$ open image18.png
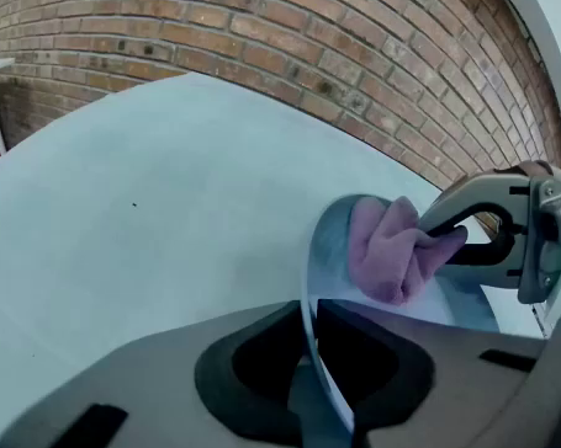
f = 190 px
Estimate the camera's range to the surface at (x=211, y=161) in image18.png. 7.4 inches or so.
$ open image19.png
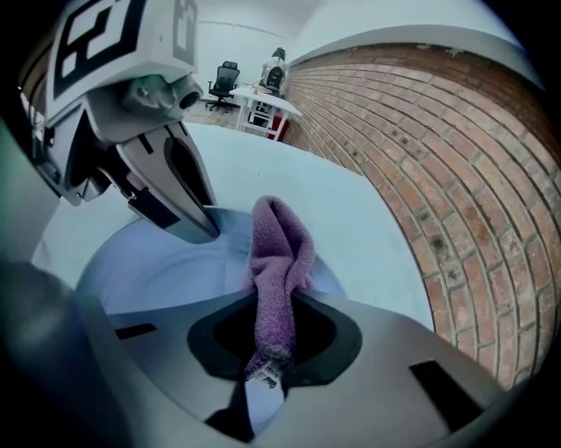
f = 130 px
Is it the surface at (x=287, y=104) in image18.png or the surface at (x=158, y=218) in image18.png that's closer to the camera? The nearer one is the surface at (x=158, y=218) in image18.png.
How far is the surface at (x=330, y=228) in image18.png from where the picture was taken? It's 5.8 inches away.
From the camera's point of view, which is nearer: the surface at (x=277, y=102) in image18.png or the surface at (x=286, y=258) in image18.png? The surface at (x=286, y=258) in image18.png is nearer.
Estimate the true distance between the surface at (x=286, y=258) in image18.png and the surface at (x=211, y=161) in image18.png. Around 5.0 inches, point to point.
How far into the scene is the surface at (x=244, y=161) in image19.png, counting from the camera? Maybe 9.3 inches.
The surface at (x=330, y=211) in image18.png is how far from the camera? It's about 5.7 inches away.
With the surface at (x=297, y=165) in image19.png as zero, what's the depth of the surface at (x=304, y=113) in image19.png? Close to 30.8 inches.
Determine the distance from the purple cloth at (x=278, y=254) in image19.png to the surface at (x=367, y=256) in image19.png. Looks like 7.8 inches.
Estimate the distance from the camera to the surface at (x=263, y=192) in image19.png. Close to 8.2 inches.
